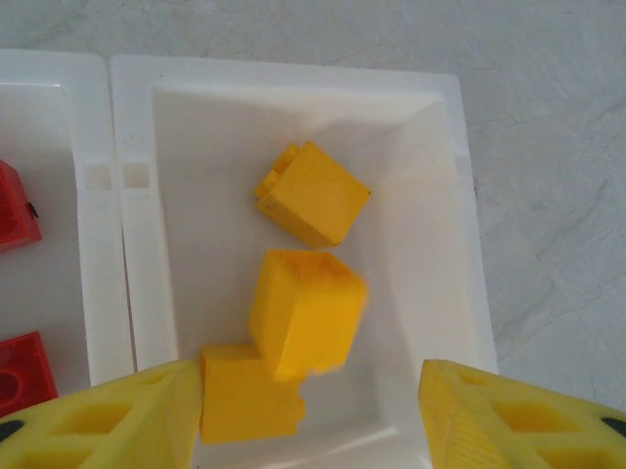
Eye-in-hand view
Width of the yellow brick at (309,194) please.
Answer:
approximately 4.4 cm
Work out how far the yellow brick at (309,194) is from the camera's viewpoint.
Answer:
approximately 16.8 cm
